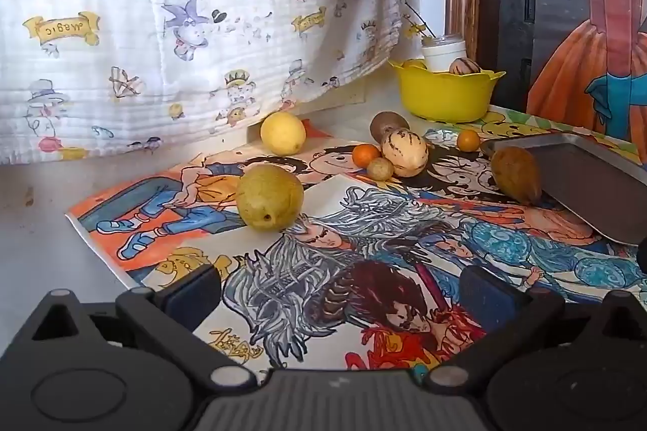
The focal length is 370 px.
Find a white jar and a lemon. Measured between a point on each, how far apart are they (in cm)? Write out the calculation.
White jar: at (441, 50), depth ~ 61.3 cm
Lemon: at (281, 129), depth ~ 45.8 cm
Gap in the image plane ~ 30.0 cm
Depth gap = 61.3 - 45.8 = 15.5 cm
Distance = sqrt(gap in the image plane**2 + depth gap**2) = sqrt(30.0**2 + 15.5**2) = 33.8 cm
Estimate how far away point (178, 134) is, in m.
0.363
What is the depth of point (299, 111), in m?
0.545
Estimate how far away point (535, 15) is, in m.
0.825
